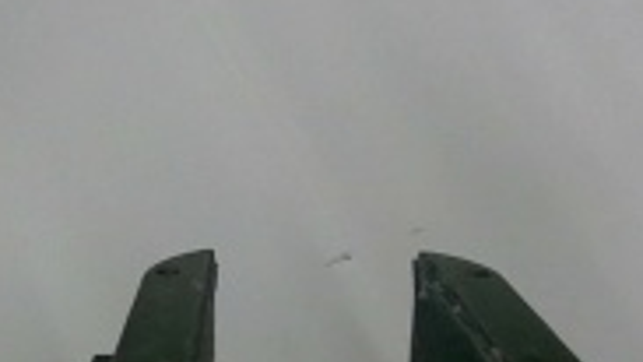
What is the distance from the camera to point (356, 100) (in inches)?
7.35

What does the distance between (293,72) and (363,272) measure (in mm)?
51

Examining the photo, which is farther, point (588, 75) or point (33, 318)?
point (588, 75)

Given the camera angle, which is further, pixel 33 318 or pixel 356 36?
pixel 356 36

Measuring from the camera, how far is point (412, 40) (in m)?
0.192

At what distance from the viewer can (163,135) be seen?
18.1cm

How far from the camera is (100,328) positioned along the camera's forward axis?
167 mm

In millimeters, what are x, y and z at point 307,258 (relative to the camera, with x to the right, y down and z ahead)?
(-4, 18, 176)

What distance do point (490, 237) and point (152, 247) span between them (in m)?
0.078

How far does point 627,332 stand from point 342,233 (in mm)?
68

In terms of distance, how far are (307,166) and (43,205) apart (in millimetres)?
63

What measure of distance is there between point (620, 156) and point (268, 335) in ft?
0.303

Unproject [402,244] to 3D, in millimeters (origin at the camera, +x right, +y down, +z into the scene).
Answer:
(18, 15, 178)

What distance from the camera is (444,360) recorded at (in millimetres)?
85

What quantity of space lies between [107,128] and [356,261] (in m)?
0.067

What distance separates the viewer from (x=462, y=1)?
0.195 metres

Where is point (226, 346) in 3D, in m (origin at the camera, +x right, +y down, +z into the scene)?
(-0.022, 0.037, 0.169)

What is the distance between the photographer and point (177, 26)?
0.189 meters

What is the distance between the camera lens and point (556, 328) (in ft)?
0.572

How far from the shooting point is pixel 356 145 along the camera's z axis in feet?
0.602
